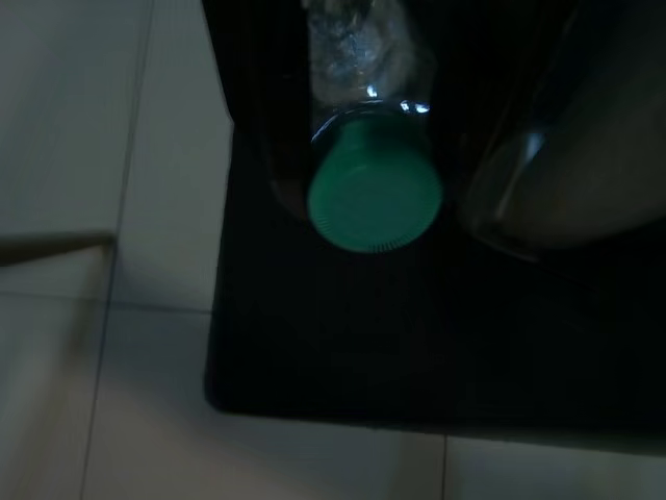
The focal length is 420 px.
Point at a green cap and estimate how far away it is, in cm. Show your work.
Position in the image: (376, 188)
Edge pixels: (347, 123), (393, 248)
Size in the image = √((393 − 347)² + (248 − 123)²) = 133 px
Actual size ≈ 2.8 cm
Depth = focal length × actual size / size in the image = 420 × 2.8 / 133 = 8.8 cm
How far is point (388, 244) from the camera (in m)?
0.092
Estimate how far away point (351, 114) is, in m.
0.091
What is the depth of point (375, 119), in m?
0.085
